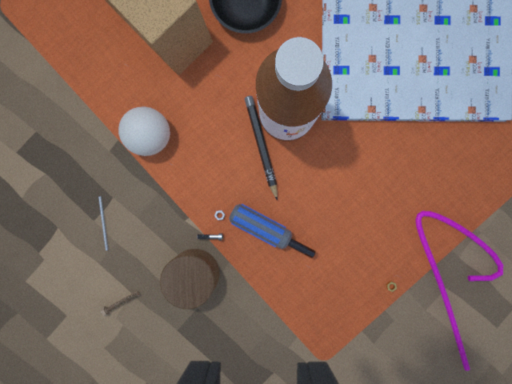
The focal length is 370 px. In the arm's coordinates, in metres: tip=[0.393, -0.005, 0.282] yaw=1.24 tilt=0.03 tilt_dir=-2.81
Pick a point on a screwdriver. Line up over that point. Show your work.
Screwdriver: at (266, 230)
Going straight down, the gripper lands at: (267, 230)
Offset right in the image ≈ -0.001 m
Offset up in the image ≈ 0.001 m
Image right, in the arm's axes = (cos(yaw), sin(yaw)) = (cos(1.24), sin(1.24)) = (0.325, 0.946)
Image up, in the arm's axes = (-sin(yaw), cos(yaw)) = (-0.946, 0.325)
Move = offset right · image right + offset up · image up = -0.001 · (0.325, 0.946) + 0.001 · (-0.946, 0.325) = (-0.001, -0.001) m
Goal = tip + move = (0.393, -0.005) + (-0.001, -0.001) = (0.392, -0.006) m
Length of the move = √((-0.001)² + (-0.001)²) = 0.001 m
Lined up before the move (within 0.02 m)? 0.001 < 0.02, so yes
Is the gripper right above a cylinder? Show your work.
Cylinder: at (190, 278)
Going straight down, the gripper lands at: (267, 230)
Offset right in the image ≈ -0.076 m
Offset up in the image ≈ -0.048 m
Image right, in the arm's axes = (cos(yaw), sin(yaw)) = (cos(1.24), sin(1.24)) = (0.325, 0.946)
Image up, in the arm's axes = (-sin(yaw), cos(yaw)) = (-0.946, 0.325)
Move = offset right · image right + offset up · image up = -0.076 · (0.325, 0.946) + (-0.048) · (-0.946, 0.325) = (0.021, -0.087) m
Goal = tip + move = (0.393, -0.005) + (0.021, -0.087) = (0.414, -0.092) m
Length of the move = √(0.021² + (-0.087)²) = 0.089 m
Lined up (within 0.02 m)? 0.089 ≥ 0.02, so no
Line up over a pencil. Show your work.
Pencil: at (261, 144)
Going straight down, the gripper lands at: (267, 230)
Offset right in the image ≈ -0.009 m
Offset up in the image ≈ 0.091 m
Image right, in the arm's axes = (cos(yaw), sin(yaw)) = (cos(1.24), sin(1.24)) = (0.325, 0.946)
Image up, in the arm's axes = (-sin(yaw), cos(yaw)) = (-0.946, 0.325)
Move = offset right · image right + offset up · image up = -0.009 · (0.325, 0.946) + 0.091 · (-0.946, 0.325) = (-0.089, 0.021) m
Goal = tip + move = (0.393, -0.005) + (-0.089, 0.021) = (0.304, 0.016) m
Length of the move = √((-0.089)² + 0.021²) = 0.091 m
Lined up before the move (within 0.02 m)? 0.091 ≥ 0.02, so no
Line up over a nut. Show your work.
Nut: at (217, 217)
Going straight down, the gripper lands at: (267, 230)
Offset right in the image ≈ -0.055 m
Offset up in the image ≈ 0.012 m
Image right, in the arm's axes = (cos(yaw), sin(yaw)) = (cos(1.24), sin(1.24)) = (0.325, 0.946)
Image up, in the arm's axes = (-sin(yaw), cos(yaw)) = (-0.946, 0.325)
Move = offset right · image right + offset up · image up = -0.055 · (0.325, 0.946) + 0.012 · (-0.946, 0.325) = (-0.029, -0.048) m
Goal = tip + move = (0.393, -0.005) + (-0.029, -0.048) = (0.364, -0.053) m
Length of the move = √((-0.029)² + (-0.048)²) = 0.056 m
Lined up before the move (within 0.02 m)? 0.056 ≥ 0.02, so no
